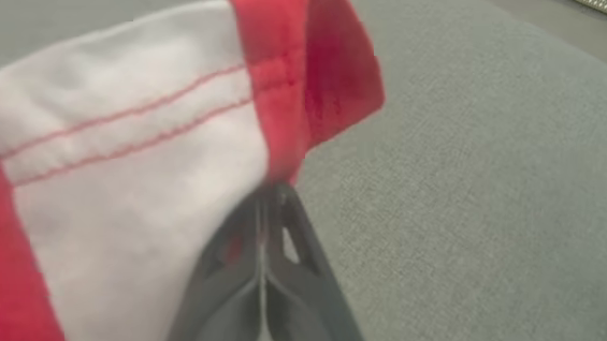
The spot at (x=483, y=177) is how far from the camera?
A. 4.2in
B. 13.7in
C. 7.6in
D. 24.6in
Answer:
B
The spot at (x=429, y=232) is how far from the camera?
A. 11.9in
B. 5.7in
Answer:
A
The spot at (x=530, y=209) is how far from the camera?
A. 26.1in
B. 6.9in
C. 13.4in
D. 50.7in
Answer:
C
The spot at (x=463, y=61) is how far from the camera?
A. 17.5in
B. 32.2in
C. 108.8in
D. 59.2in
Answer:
A
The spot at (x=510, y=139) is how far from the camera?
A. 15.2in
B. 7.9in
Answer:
A
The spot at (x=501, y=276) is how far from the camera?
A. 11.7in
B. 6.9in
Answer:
A
